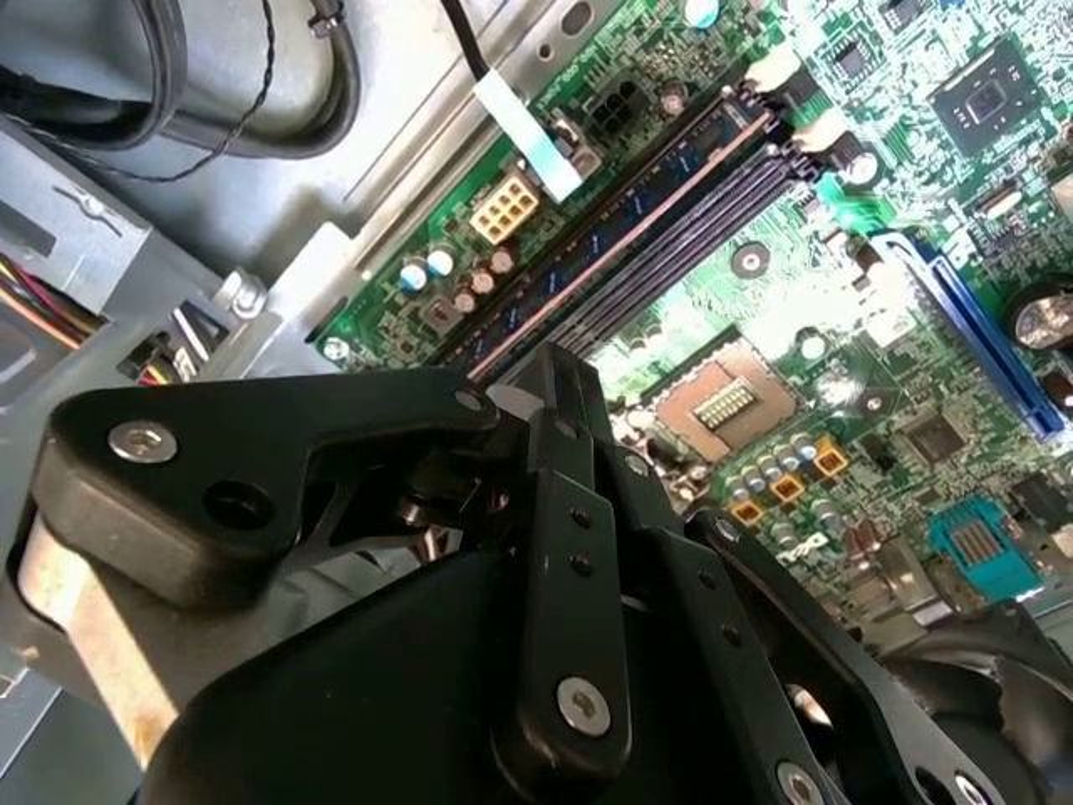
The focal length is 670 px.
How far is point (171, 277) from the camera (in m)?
0.20
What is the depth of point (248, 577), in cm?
6.9
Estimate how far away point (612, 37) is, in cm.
17.2
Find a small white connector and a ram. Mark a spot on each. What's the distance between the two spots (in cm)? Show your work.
Small white connector: pixel (502, 210), depth: about 18.7 cm
Ram: pixel (626, 223), depth: about 16.8 cm
Offset across the image: about 3.4 cm
Depth offset = 18.7 - 16.8 = 1.9 cm
Straight-line distance = sqrt(offset across the image^2 + depth offset^2) = sqrt(3.4^2 + 1.9^2) = 3.9 cm
